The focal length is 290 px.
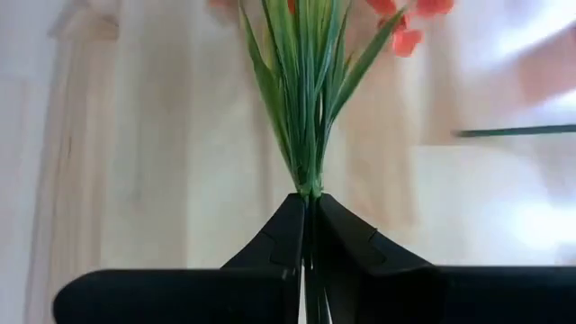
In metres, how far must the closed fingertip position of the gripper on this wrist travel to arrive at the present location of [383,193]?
0.087

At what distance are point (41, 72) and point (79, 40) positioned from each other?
0.029 metres

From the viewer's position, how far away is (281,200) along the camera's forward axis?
172 millimetres

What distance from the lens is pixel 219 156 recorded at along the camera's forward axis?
0.173m

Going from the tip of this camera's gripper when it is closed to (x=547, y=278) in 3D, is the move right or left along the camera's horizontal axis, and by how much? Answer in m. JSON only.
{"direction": "right", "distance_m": 0.021}

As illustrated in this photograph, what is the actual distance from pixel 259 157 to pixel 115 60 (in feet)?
0.345

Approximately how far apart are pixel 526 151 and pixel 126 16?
279mm

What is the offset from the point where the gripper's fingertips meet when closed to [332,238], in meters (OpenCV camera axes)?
(0.002, 0.002, -0.030)

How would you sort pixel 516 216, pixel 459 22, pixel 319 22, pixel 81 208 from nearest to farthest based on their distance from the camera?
pixel 319 22, pixel 81 208, pixel 516 216, pixel 459 22

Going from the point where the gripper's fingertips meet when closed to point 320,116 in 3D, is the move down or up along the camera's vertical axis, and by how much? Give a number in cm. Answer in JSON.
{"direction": "up", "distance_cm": 3.7}

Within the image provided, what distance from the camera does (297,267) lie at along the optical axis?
60mm

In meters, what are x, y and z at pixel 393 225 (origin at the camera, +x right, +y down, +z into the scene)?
(0.065, 0.040, 0.177)

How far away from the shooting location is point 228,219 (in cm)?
16.6

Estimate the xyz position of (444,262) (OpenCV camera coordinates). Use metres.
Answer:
(0.095, 0.062, 0.177)

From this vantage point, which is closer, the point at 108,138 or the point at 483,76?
the point at 108,138

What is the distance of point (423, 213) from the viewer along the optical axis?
181mm

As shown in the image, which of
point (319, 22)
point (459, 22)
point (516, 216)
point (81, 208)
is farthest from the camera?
point (459, 22)

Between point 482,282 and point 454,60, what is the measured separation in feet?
0.697

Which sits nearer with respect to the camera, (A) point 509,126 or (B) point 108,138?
(B) point 108,138

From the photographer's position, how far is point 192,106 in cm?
17.7

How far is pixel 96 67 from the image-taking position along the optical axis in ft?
0.573

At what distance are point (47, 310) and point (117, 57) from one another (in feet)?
0.469

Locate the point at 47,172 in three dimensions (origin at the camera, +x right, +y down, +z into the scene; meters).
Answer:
(-0.132, 0.007, 0.160)

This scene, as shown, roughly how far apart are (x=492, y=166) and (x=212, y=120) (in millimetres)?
184

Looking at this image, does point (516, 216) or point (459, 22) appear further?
point (459, 22)

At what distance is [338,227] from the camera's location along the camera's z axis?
78 millimetres

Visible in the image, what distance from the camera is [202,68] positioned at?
182mm
